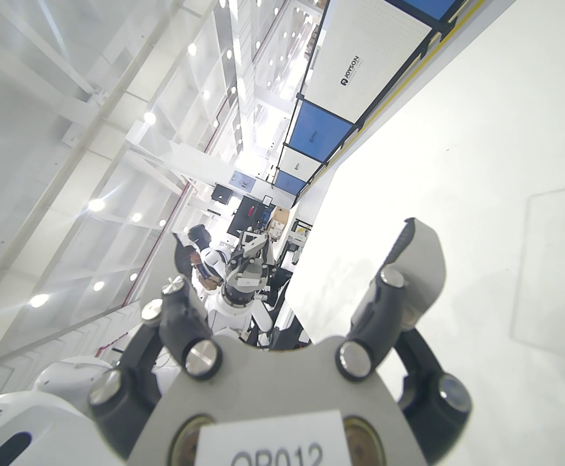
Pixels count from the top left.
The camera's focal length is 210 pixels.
> How far does the point at (360, 184) lie from the point of view of this shot? (Unit: metres) Roughly is fine.
0.5 m
> Compare the depth of the point at (265, 54) and the point at (65, 218). Which is farther?
the point at (265, 54)
> what depth is the point at (290, 198) at
(Unit: metres) Roughly is fine.
6.1 m
